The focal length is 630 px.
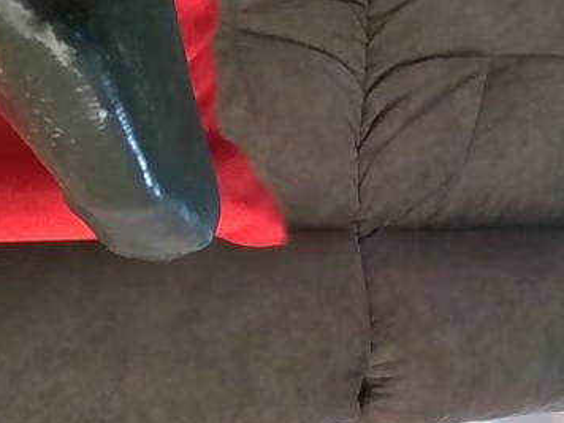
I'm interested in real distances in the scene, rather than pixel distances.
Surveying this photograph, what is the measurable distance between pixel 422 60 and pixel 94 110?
65.9 centimetres

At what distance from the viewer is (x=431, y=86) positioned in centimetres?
68.0

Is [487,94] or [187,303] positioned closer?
[187,303]

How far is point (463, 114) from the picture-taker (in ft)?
2.245

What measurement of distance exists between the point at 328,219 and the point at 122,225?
57.8cm

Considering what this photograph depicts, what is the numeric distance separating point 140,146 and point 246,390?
522 millimetres

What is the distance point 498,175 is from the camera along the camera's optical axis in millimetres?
693

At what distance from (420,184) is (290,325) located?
0.724 feet

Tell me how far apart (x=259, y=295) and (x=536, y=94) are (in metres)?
0.395

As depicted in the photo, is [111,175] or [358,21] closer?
[111,175]

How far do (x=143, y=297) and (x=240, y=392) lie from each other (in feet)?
0.397

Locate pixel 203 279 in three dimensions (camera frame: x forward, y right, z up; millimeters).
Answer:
(565, -69, -61)

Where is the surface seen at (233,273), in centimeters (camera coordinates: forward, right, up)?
(58.0, -4.4, -5.7)

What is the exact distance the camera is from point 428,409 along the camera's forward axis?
64.5cm

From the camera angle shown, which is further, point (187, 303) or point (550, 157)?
point (550, 157)

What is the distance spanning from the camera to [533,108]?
695 mm

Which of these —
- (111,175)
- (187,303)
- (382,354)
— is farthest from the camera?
(382,354)

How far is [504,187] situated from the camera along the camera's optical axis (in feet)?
2.285

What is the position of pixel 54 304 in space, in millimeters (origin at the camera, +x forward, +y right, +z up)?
(516, -181, -76)

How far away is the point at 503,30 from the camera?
2.274ft

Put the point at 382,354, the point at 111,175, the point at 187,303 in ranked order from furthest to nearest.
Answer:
1. the point at 382,354
2. the point at 187,303
3. the point at 111,175

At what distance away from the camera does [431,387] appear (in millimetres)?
633

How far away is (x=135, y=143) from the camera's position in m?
0.067
